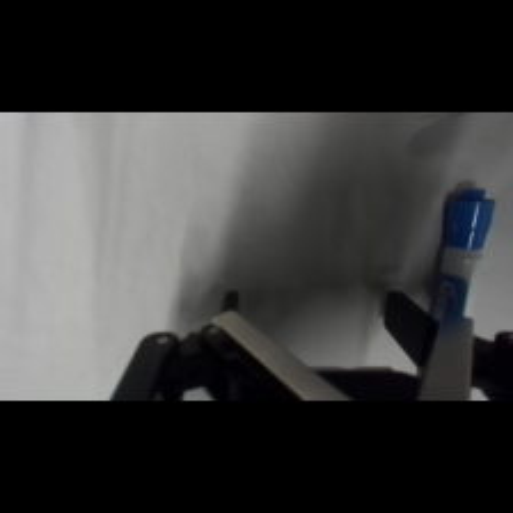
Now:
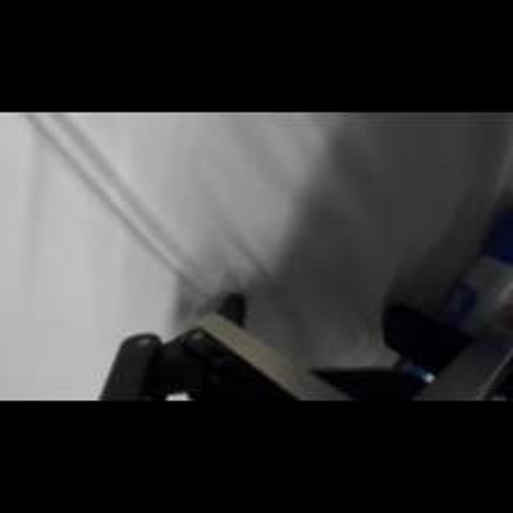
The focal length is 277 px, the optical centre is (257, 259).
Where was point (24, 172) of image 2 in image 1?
[238, 226]
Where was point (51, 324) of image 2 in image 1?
hidden
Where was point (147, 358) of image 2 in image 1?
on the gripper
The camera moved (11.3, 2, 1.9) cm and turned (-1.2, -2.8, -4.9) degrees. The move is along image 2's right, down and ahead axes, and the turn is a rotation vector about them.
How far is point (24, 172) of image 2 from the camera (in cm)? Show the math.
In image 1: (238, 226)
Lens distortion: small
With the camera's turn undone = (238, 226) rotated by (1.2, 2.8, 4.9) degrees = (255, 219)
Disparity in x = 255 - 24 = 231 px
Pixels from centre = 255 - 257 = -2 px
Depth = (focal length · move right - pixels from centre · move ahead) / disparity = (277 · 11.3 - (-2) · 1.9) / 231 = (3130.1 - (-3.8)) / 231 = 3133.9 / 231 = 13.6 cm
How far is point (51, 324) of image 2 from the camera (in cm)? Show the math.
In image 1: hidden, so can't triangulate
Depth by eye ≈ 15.9 cm
